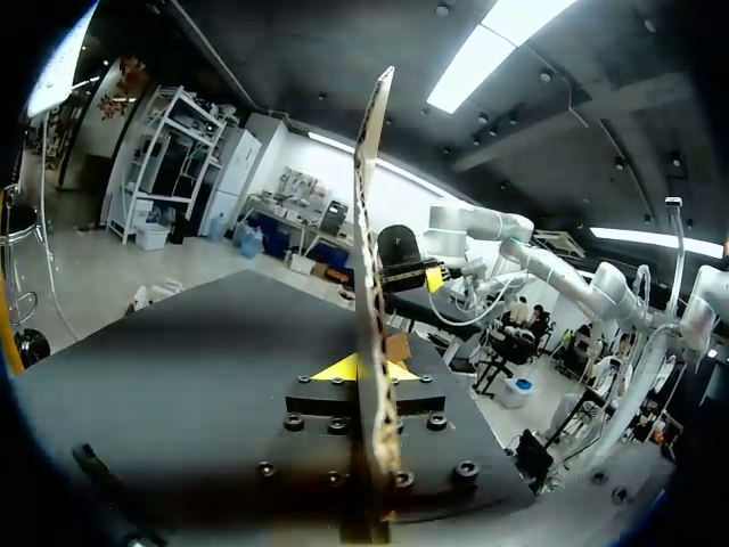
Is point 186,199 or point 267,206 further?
point 267,206

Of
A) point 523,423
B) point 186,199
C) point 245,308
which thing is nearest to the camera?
point 245,308

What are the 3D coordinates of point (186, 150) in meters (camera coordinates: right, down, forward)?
(-2.245, -1.451, 2.109)

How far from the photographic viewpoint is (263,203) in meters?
4.198

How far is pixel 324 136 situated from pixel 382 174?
1465mm

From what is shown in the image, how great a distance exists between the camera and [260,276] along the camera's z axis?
0.712 metres

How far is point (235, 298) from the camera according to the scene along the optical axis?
49.5cm

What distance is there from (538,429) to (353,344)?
2620mm

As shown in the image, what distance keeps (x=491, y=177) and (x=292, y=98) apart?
4.416 metres

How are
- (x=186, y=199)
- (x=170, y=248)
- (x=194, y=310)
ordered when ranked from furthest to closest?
(x=186, y=199) > (x=170, y=248) > (x=194, y=310)

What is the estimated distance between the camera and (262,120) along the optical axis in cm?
393.9

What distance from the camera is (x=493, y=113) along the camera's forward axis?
2.457 meters

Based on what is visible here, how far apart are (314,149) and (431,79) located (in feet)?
10.109

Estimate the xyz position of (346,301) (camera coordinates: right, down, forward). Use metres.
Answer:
(-0.197, 0.343, 2.404)

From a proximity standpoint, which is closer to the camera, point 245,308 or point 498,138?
point 245,308

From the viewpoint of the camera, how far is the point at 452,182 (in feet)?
15.045

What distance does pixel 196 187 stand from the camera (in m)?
2.652

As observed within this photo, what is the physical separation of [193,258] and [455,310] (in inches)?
114.69

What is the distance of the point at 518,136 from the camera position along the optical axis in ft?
7.208

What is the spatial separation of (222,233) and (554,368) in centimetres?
800.3

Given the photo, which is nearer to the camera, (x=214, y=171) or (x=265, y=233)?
(x=214, y=171)

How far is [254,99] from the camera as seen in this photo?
3.676m

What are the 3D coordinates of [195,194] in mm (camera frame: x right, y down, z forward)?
(-2439, -1043, 2686)
